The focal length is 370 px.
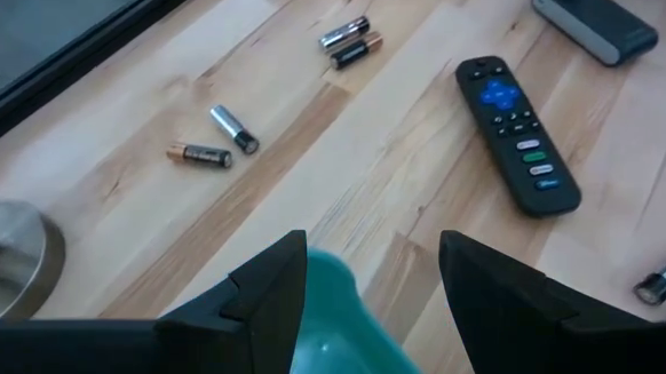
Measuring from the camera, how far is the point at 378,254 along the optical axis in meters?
0.24

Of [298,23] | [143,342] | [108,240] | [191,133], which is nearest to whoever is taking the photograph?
[143,342]

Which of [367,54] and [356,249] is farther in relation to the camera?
[367,54]

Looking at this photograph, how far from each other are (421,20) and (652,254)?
263mm

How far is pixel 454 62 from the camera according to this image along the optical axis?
0.32 m

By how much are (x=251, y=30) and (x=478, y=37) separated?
0.701 ft

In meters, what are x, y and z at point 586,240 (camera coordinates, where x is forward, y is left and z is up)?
(0.237, -0.165, -0.035)

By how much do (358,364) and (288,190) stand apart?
12.4cm

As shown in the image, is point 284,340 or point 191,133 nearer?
point 284,340

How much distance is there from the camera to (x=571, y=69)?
0.31 metres

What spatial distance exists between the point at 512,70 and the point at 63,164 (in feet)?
1.23

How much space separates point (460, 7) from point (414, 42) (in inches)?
2.68

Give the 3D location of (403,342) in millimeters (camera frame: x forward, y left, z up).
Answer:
(215, -41, -91)

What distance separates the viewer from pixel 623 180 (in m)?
0.26

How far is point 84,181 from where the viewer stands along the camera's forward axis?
0.934 feet

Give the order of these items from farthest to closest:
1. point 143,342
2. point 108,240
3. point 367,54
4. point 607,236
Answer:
1. point 367,54
2. point 108,240
3. point 607,236
4. point 143,342

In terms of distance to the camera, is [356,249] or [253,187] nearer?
[356,249]

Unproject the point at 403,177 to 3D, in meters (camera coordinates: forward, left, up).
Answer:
(0.268, -0.051, 0.007)

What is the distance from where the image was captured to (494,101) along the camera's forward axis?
27.1cm

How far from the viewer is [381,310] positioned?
0.23 meters

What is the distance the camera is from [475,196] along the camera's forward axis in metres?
0.26

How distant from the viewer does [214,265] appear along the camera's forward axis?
0.24 metres

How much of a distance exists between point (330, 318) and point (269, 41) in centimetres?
25.9
